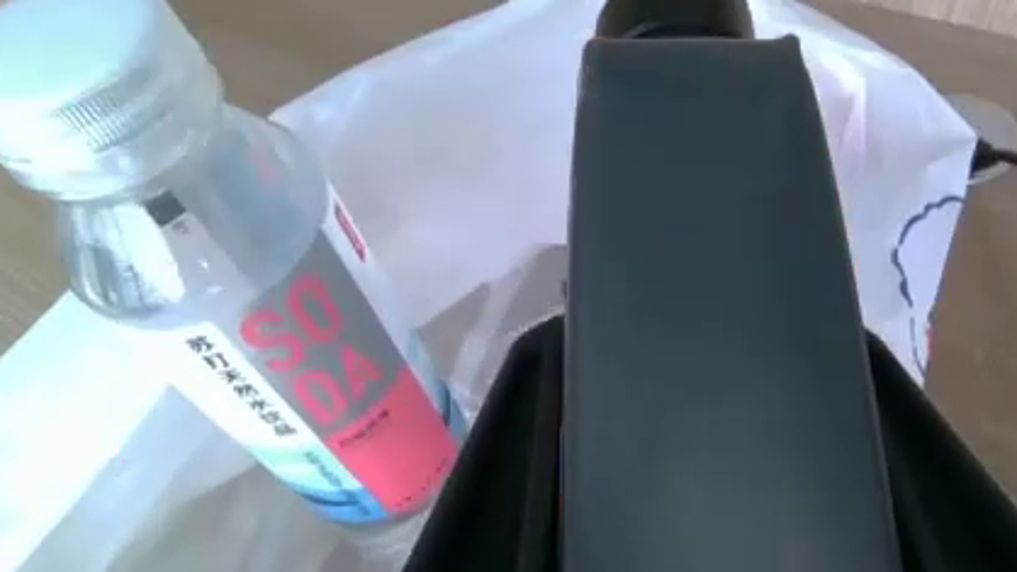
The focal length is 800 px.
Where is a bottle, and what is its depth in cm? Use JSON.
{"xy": [217, 254], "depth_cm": 15.6}
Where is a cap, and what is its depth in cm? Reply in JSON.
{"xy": [76, 74], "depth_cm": 13.1}
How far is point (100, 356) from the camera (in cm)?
20.7
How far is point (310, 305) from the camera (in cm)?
17.3
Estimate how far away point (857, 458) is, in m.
0.080
